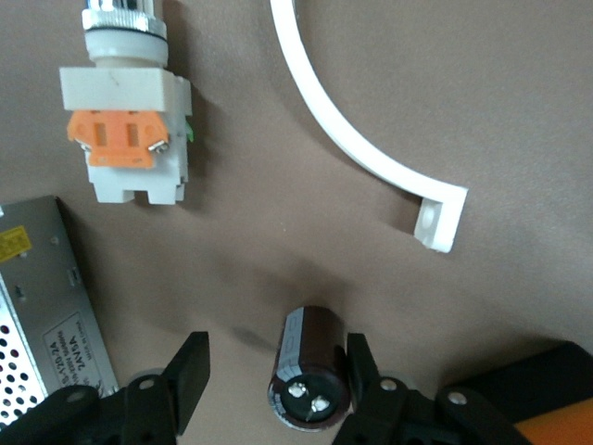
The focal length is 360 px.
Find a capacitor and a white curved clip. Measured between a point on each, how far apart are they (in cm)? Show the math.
Capacitor: pixel (308, 391), depth ≈ 12.6 cm
White curved clip: pixel (443, 198), depth ≈ 12.5 cm
Offset in the image plane ≈ 8.2 cm
Depth offset = 12.6 - 12.5 = 0.1 cm
Total distance = √(offset in the image plane² + depth offset²) = √(8.2² + 0.1²) = 8.2 cm
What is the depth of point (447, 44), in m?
0.14
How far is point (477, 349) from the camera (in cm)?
16.5
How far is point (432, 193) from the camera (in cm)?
12.6
